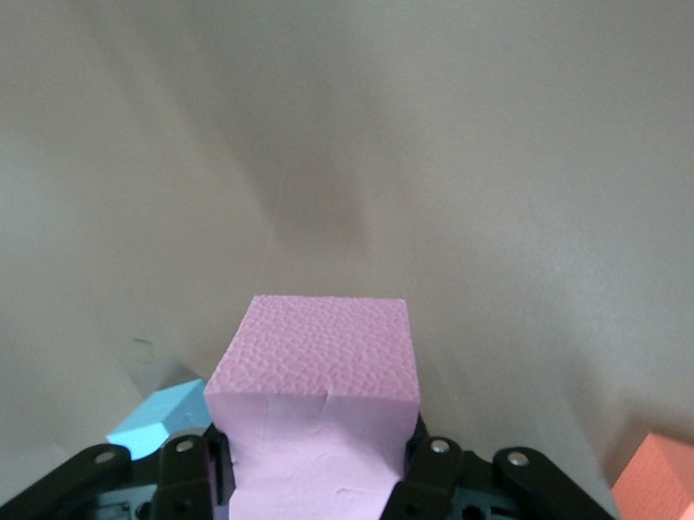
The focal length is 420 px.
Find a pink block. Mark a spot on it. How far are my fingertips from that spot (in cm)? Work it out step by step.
Where the fingertips would meet: at (324, 423), depth: about 16.4 cm
Pink block: at (311, 392), depth: about 11.6 cm
Forward = object depth - fingertip depth = 11.6 - 16.4 = -4.8 cm
Right of the fingertips: about 0.0 cm
Down from the fingertips: about -2.7 cm
Distance = sqrt(forward^2 + right^2 + down^2) = sqrt((-4.8)^2 + 0.0^2 + (-2.7)^2) = 5.5 cm
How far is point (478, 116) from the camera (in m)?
0.258
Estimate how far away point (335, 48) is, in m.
0.263
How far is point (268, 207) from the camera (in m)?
0.307
